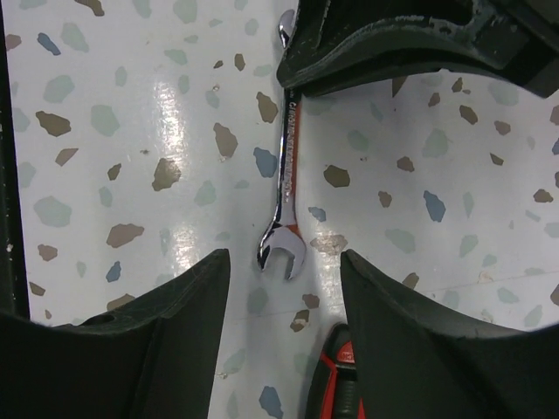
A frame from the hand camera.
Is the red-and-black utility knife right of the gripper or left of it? Right
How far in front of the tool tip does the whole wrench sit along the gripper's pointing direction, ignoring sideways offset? 0.034 metres
